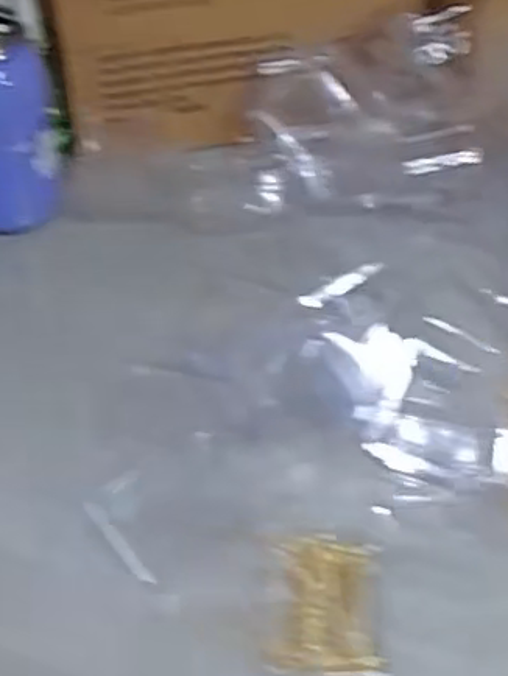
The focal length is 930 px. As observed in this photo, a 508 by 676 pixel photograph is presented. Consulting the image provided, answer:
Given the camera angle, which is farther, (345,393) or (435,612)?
(345,393)

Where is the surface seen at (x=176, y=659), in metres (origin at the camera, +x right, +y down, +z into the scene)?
(-0.035, 0.148, 0.437)

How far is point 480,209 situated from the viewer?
66.9 cm

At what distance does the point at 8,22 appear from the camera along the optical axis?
601 mm

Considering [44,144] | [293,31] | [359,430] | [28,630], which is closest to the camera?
[28,630]

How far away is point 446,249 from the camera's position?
66.0 cm

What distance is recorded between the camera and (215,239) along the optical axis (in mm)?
659

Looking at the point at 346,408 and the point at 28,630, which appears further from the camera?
the point at 346,408

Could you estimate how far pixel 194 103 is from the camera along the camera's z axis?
706mm

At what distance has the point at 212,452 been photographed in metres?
0.518

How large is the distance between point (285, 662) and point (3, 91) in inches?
14.99

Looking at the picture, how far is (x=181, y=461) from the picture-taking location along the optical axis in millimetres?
513

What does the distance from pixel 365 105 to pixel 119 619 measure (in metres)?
0.416

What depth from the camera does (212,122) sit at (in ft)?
2.342

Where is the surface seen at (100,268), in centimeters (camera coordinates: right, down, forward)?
(-10.4, -4.7, 63.0)

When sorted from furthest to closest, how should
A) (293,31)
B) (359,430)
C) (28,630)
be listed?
(293,31), (359,430), (28,630)

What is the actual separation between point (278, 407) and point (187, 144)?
0.269m

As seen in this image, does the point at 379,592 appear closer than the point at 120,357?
Yes

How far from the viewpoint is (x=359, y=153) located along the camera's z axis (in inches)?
26.99

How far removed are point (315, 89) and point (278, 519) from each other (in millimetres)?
363

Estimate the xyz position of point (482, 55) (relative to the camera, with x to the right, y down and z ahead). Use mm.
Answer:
(159, -197, 638)

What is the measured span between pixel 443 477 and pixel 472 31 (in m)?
0.328

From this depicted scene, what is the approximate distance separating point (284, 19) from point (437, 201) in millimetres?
176
